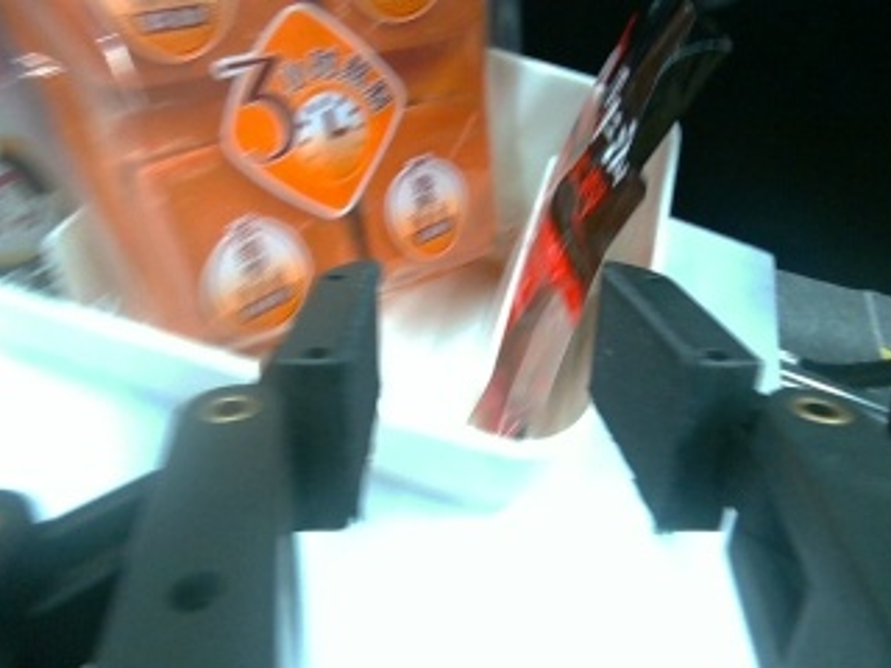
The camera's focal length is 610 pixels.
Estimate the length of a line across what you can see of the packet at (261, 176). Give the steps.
Actual size ≈ 13.4 cm
Edges: (84, 176), (491, 176)
Apparent size = 491 − 84 = 407 px
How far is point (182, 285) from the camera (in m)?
0.173
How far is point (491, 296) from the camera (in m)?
0.269
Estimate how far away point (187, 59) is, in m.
0.156
